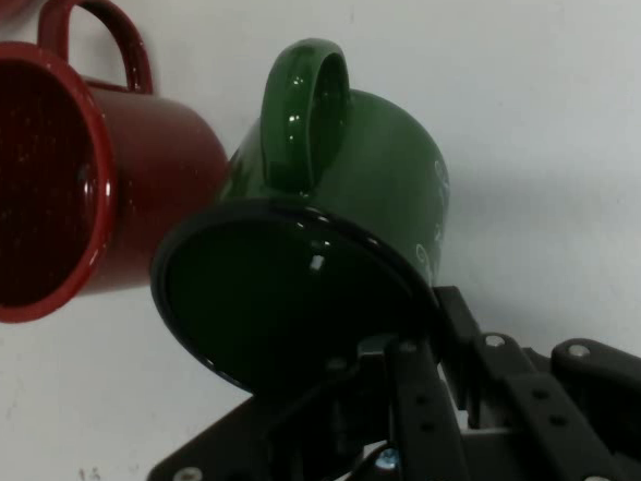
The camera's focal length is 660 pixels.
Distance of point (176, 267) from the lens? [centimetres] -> Looks like 18.6cm.
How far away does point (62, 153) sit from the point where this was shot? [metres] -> Approximately 0.317m.
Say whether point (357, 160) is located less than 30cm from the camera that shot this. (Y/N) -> Y
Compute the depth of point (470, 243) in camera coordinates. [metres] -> Roughly 0.263m from the viewpoint.
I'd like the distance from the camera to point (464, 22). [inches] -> Estimated at 10.3in.
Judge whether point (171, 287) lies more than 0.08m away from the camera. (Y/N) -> Y
